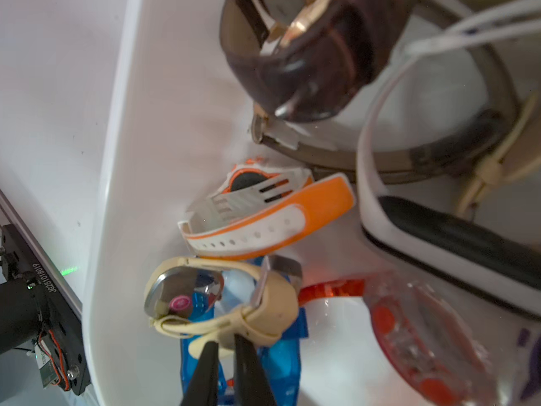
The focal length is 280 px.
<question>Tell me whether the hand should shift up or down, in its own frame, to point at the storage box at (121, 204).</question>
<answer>up</answer>
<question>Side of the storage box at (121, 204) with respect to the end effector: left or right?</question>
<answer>left</answer>
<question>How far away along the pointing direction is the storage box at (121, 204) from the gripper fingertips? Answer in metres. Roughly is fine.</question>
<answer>0.04 metres</answer>
